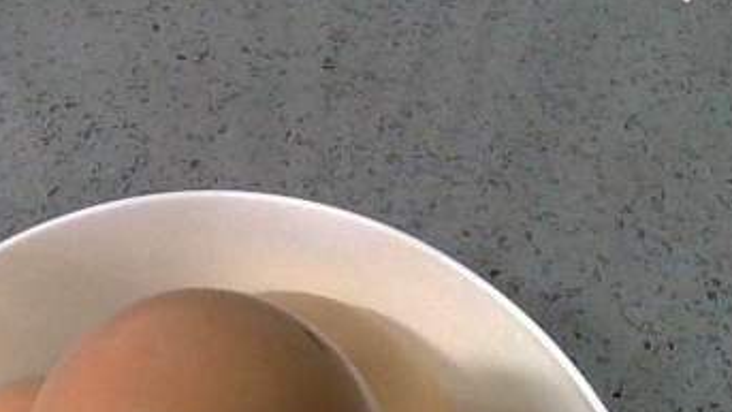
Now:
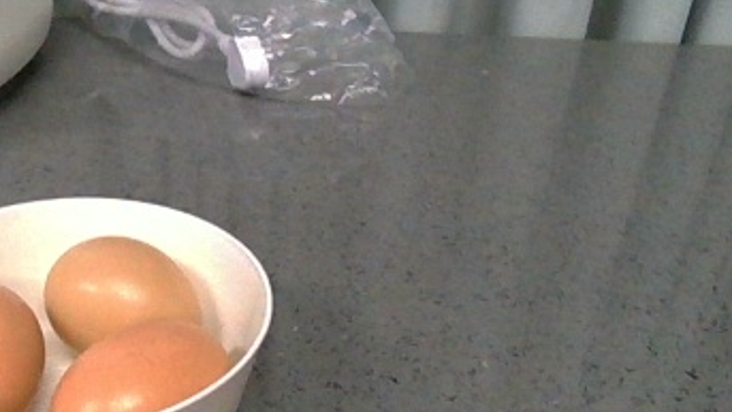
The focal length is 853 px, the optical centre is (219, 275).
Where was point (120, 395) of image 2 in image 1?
out of view
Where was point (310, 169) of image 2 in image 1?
[638, 35]
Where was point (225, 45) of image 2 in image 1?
out of view
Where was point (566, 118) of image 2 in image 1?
out of view
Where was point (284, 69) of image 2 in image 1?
out of view
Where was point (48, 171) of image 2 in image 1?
out of view
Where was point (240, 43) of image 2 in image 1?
out of view
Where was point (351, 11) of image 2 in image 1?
out of view
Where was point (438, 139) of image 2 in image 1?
out of view
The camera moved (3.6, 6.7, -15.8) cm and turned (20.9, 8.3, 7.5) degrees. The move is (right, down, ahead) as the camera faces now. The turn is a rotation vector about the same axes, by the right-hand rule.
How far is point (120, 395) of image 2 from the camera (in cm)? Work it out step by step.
Same point in image 1: out of view, so can't triangulate
Estimated depth ~ 21.9 cm
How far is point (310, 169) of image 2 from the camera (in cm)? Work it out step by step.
Same point in image 1: (638, 35)
Lens distortion: small
Without the rotation = (638, 35) rotated by (-20.9, -8.3, -7.5) degrees = (468, 316)
Parallax in x = 468 - 310 = 158 px
Pixels from centre = 468 - 219 = 249 px
Depth = (focal length * move right - pixels from centre * move ahead) / parallax = (853 * 3.6 - 249 * (-15.8)) / 158 = (3070.8 - (-3934.2)) / 158 = 7005 / 158 = 44.3 cm
